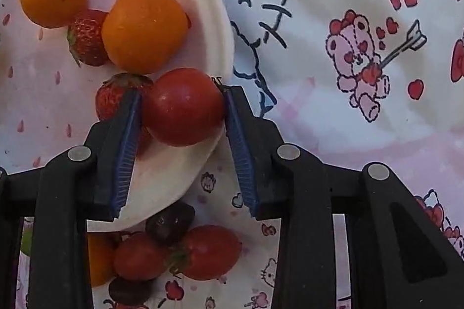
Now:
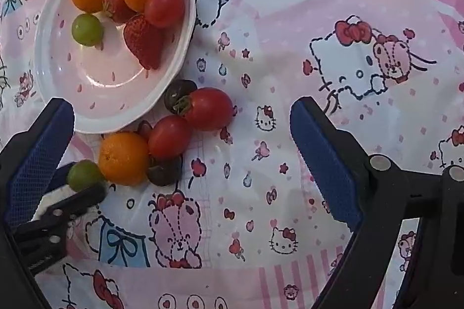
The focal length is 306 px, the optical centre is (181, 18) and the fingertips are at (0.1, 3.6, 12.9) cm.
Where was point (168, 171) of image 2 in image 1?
[135, 287]
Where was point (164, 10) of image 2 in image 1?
[185, 121]
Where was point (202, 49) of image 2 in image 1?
[215, 160]
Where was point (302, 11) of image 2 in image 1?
[378, 157]
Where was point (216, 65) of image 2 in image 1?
[230, 190]
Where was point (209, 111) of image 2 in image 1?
[209, 265]
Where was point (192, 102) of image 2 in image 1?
[192, 255]
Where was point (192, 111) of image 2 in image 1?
[189, 266]
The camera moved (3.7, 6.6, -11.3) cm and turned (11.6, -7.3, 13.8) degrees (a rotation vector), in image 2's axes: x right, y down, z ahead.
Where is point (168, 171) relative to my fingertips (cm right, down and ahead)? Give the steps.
Same point in image 1: (135, 287)
Lens distortion: too large to triangulate
Depth ≈ 19.5 cm
Right of the camera ≈ -0.9 cm
Down from the camera ≈ 10.7 cm
From the fingertips = (right, down, depth) - fingertips = (-0.9, 10.7, 19.5) - (0.1, 3.6, 12.9) = (-1.0, 7.1, 6.6) cm
Would closing now pinch that exact spot? no
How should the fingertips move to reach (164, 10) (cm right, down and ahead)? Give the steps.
Same point in image 1: (185, 121)
Lens distortion: small
Corrected for the turn = (185, 121) rotated by (-11.6, 7.3, -13.8) degrees = (262, 188)
Shift in y = 188 - 10 = 178 px
Pixels from centre = 188 - 18 = 170 px
Depth = (focal length * move down - pixels from centre * move ahead) / shift = (306 * 6.6 - 170 * (-11.3)) / 178 = (2019.6 - (-1921)) / 178 = 3940.6 / 178 = 22.1 cm
Right of the camera = (x - centre x) * depth / focal length = (164 - 181) * 22.1 / 306 = -1.2 cm
Down from the camera = (y - centre y) * depth / focal length = (10 - 18) * 22.1 / 306 = -0.6 cm
From the fingertips = (right, down, depth) - fingertips = (-1.2, -0.6, 22.1) - (0.1, 3.6, 12.9) = (-1.3, -4.2, 9.2) cm
Would closing now pinch that exact spot? no
